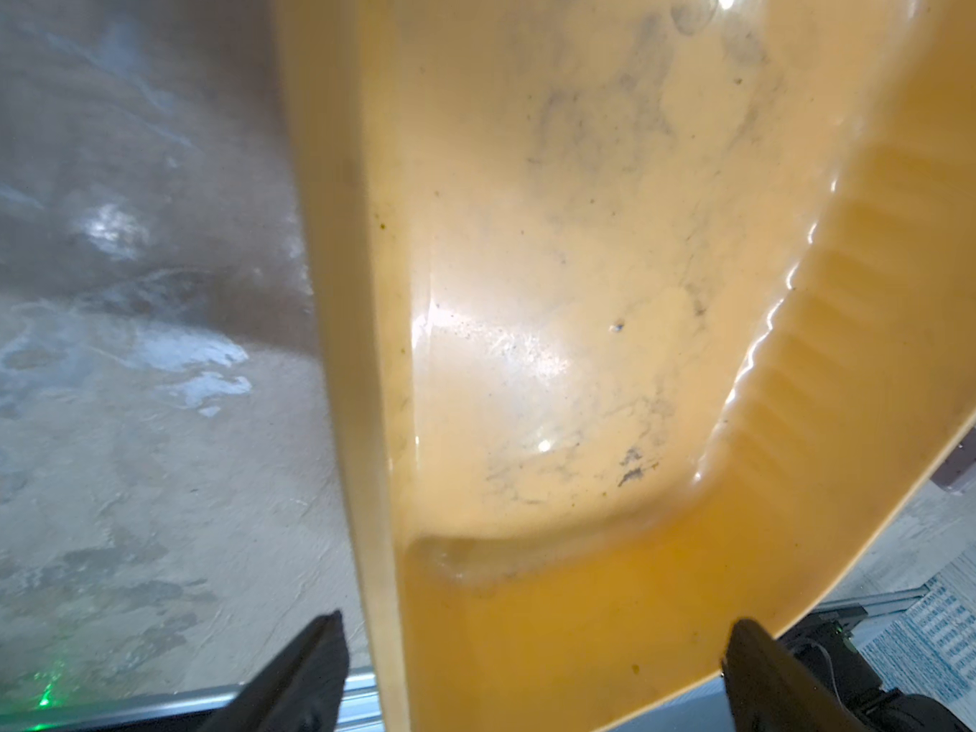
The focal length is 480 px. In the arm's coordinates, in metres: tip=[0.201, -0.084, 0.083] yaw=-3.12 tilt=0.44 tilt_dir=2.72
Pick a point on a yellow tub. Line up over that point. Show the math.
Yellow tub: at (714, 207)
Going straight down, the gripper lands at: (457, 415)
Gap right in the picture ≈ 0.079 m
Gap up in the picture ≈ 0.049 m
Picture right, in the arm's axes = (cos(yaw), sin(yaw)) = (cos(-3.12), sin(-3.12)) = (-1.000, -0.022)
Picture up, in the arm's axes = (-sin(yaw), cos(yaw)) = (0.022, -1.000)
Move = gap right × picture right + gap up × picture up = 0.079 × (-1.000, -0.022) + 0.049 × (0.022, -1.000) = (-0.078, -0.051) m
Goal = tip + move = (0.201, -0.084) + (-0.078, -0.051) = (0.123, -0.135) m
Length of the move = √((-0.078)² + (-0.051)²) = 0.093 m
Lined up to begin with (within 0.02 m)? 0.093 ≥ 0.02, so no
